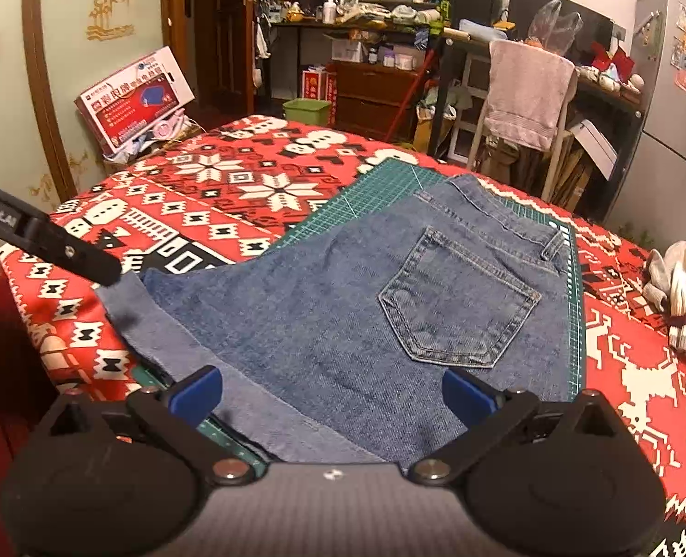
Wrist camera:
Prompt: Estimate the camera's range to the green bin at (306,110).
[A] 67 inches [B] 136 inches
Response: A

Prompt: Estimate the camera's range to pixel (278,402).
[A] 7 inches [B] 4 inches [C] 2 inches
Response: A

Prompt: Estimate the camera's range to the green cutting mat at (383,190).
[A] 16 inches [B] 8 inches
Response: A

Prompt: Estimate the camera's range to the pink towel at (526,97).
[A] 37 inches [B] 12 inches [C] 7 inches [D] 21 inches
Response: A

Prompt: Estimate the camera's range to pixel (606,157).
[A] 46 inches [B] 101 inches [C] 221 inches [D] 21 inches
Response: A

Prompt: Estimate the camera's range to pixel (69,262).
[A] 11 inches [B] 6 inches [C] 22 inches [D] 3 inches
Response: B

